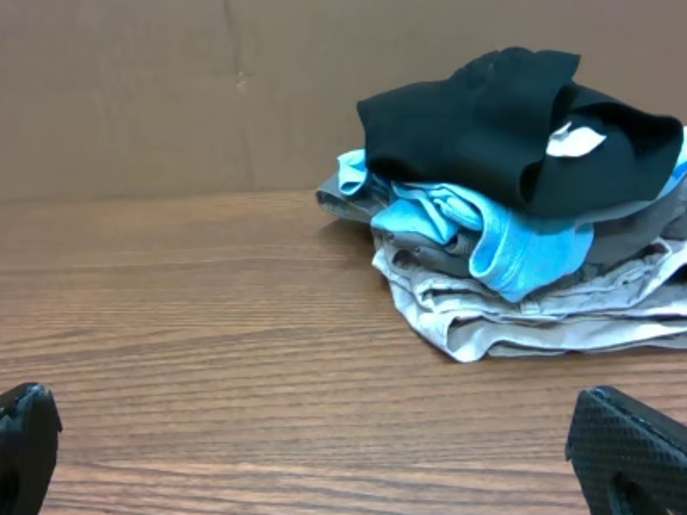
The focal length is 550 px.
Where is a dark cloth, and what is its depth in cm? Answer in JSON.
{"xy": [456, 130], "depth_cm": 38.1}
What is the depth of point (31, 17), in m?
0.561
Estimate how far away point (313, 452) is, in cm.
30.8
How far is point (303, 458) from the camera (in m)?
0.305
